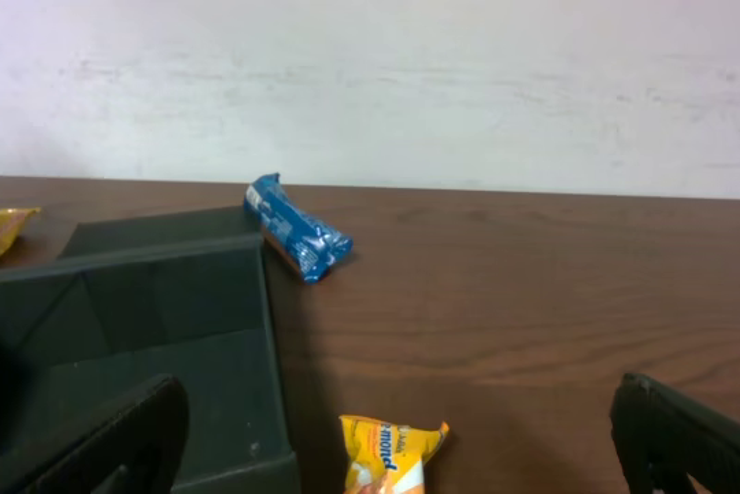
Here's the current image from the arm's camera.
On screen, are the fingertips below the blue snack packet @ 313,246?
Yes.

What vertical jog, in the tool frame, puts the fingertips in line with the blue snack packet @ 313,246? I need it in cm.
Down: 10.5 centimetres.

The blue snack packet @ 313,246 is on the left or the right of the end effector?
Left.

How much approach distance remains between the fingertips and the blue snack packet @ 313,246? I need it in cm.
31.1 centimetres.

